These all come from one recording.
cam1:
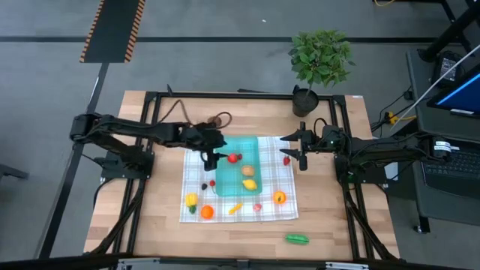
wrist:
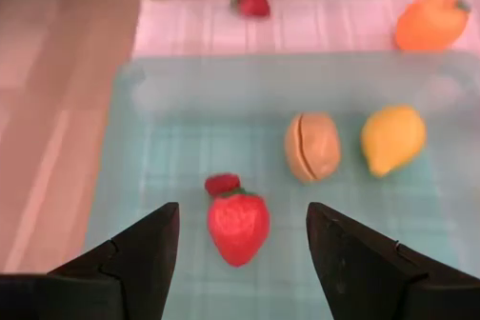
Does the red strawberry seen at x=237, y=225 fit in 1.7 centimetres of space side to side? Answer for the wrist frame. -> No.
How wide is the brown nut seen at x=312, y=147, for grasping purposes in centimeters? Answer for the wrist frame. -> 3.9 centimetres.
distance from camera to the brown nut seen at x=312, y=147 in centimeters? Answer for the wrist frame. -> 22.0 centimetres.
